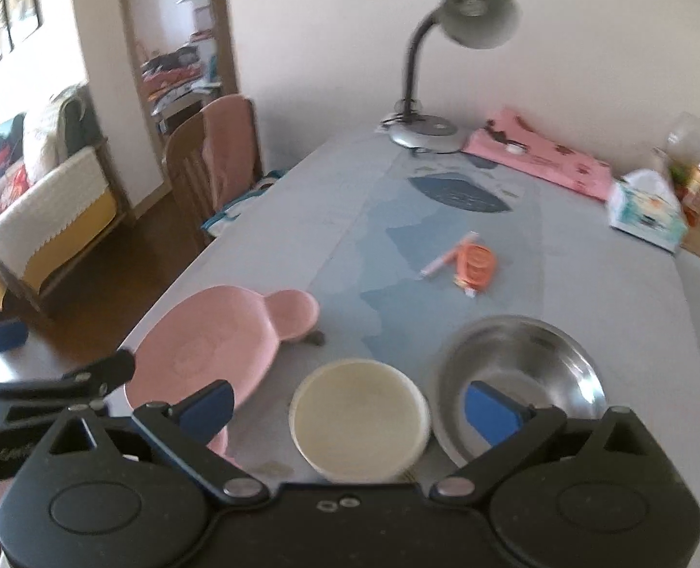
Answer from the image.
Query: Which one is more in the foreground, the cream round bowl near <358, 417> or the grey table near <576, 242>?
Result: the cream round bowl
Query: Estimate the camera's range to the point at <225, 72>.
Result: 7.6 feet
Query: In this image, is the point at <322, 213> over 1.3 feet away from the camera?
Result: yes
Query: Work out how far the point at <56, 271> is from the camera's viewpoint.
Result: 4.6 feet
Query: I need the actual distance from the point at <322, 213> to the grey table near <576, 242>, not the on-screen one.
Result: 1.5 feet
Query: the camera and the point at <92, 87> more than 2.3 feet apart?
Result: yes
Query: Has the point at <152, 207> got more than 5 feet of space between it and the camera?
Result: yes
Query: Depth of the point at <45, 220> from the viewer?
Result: 4.0 feet
